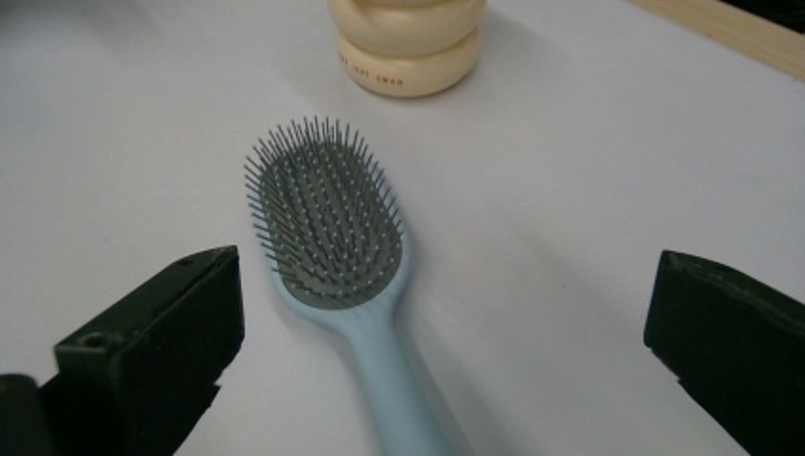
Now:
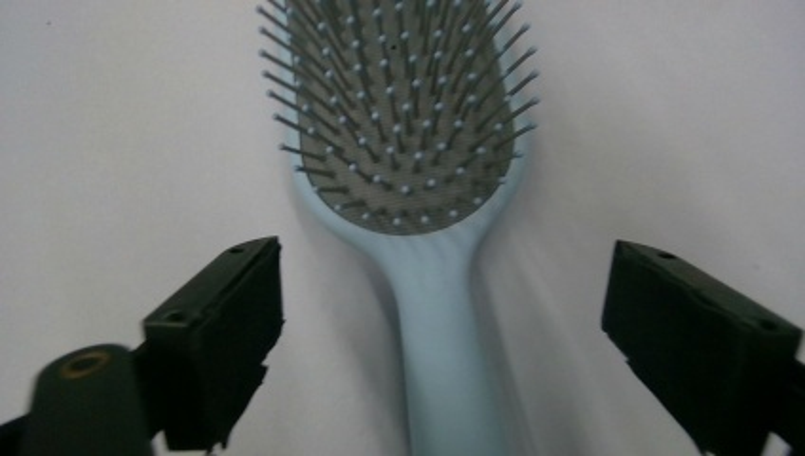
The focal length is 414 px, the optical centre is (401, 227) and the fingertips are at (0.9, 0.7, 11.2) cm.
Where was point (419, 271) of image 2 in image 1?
[361, 327]
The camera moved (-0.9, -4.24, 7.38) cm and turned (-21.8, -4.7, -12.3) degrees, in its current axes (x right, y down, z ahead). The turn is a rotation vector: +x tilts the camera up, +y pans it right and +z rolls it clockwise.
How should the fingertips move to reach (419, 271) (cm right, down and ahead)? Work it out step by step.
In image 1: (361, 327)
Lens distortion: small
Without the rotation = (361, 327) rotated by (21.8, 4.7, 12.3) degrees = (392, 161)
Disparity in y = 161 - 271 = -110 px
Pixels from centre = 161 - 227 = -66 px
Depth = (focal length * move down - pixels from centre * move ahead) / disparity = (414 * (-4.24) - (-66) * 7.38) / (-110) = (-1755.36 - (-487.08)) / (-110) = -1268.28 / (-110) = 11.5 cm
Right of the camera = (x - centre x) * depth / focal length = (419 - 401) * 11.5 / 414 = 0.5 cm
Down from the camera = (y - centre y) * depth / focal length = (271 - 227) * 11.5 / 414 = 1.2 cm
Offset = (right, down, depth) - fingertips = (0.5, 1.2, 11.5) - (0.9, 0.7, 11.2) = (-0.4, 0.5, 0.3) cm
If I closed now, would that point be between the fingertips? yes
